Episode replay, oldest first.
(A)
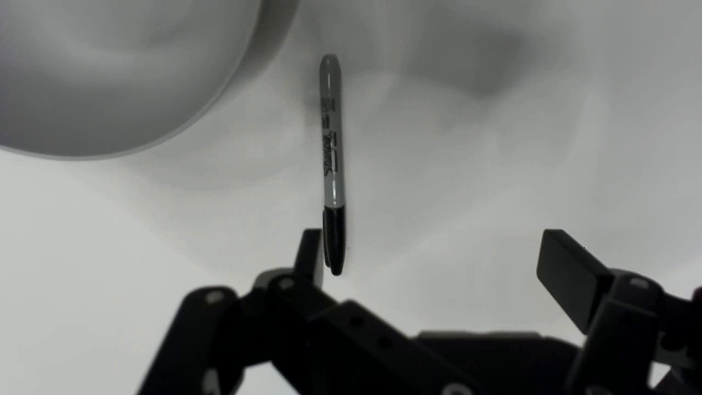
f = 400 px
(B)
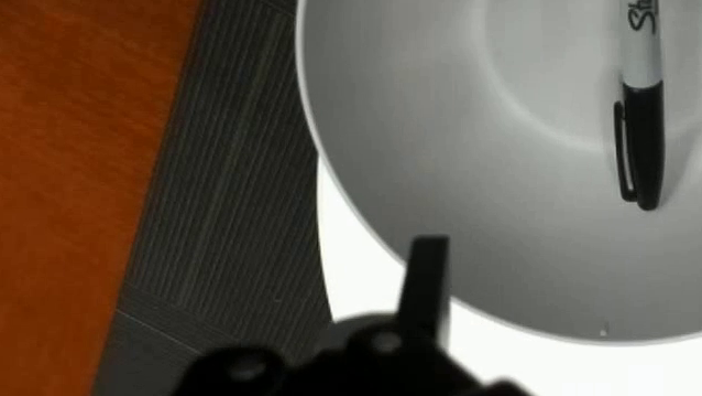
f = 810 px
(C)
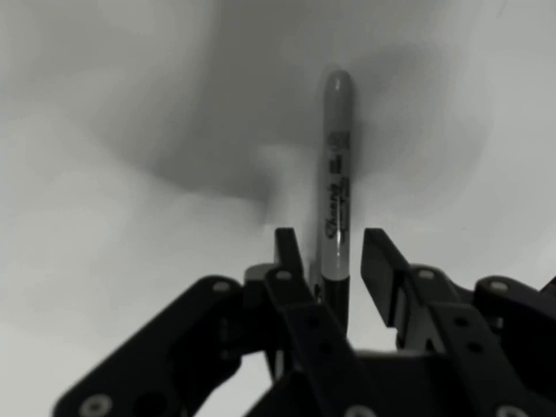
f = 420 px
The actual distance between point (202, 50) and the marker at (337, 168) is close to 6.9 cm.
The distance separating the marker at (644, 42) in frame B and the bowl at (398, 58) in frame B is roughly 7.9 cm.
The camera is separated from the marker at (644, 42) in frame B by 23.6 cm.
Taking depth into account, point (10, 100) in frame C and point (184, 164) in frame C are 6.3 cm apart.
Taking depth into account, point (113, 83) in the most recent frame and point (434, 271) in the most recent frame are 12.2 cm apart.
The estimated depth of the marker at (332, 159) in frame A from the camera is 23.8 cm.
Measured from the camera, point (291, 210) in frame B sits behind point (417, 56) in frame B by 103.8 cm.
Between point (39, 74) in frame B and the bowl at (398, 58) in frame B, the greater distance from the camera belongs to point (39, 74) in frame B.
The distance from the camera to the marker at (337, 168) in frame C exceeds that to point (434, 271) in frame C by 4.2 cm.
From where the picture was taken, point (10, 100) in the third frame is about 14.1 cm away.
